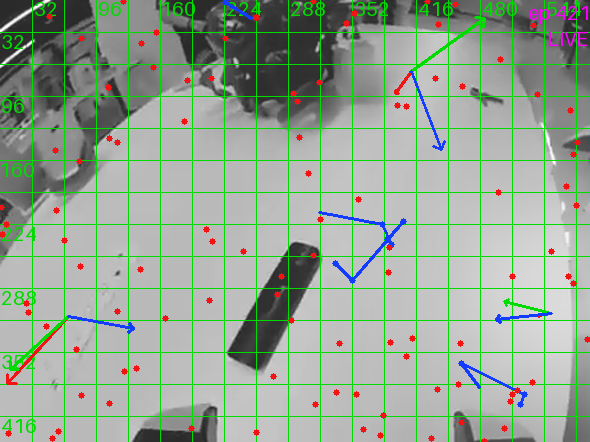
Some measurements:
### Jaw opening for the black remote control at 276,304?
To grasp the black remote control at 276,304, the gripper must open about 4.1 cm.

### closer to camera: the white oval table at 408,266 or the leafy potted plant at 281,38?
Of the leafy potted plant at 281,38 and the white oval table at 408,266, the one nearer the lens is the white oval table.

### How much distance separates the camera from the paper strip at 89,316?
From the viewpoint of this photo, the paper strip at 89,316 is 31.9 cm away.

